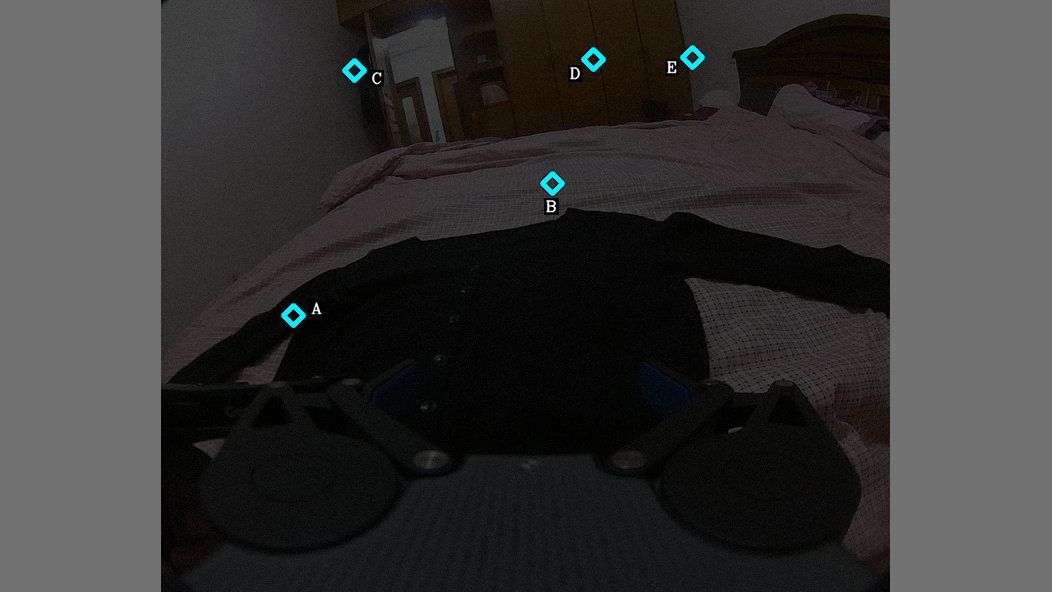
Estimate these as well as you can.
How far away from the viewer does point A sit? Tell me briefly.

That's 0.38 meters.

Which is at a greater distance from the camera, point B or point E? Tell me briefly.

Point E is farther.

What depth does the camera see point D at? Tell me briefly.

2.33 meters, roughly.

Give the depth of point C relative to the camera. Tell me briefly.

It's 2.37 meters away.

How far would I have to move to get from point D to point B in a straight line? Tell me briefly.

Around 2.37 meters, point to point.

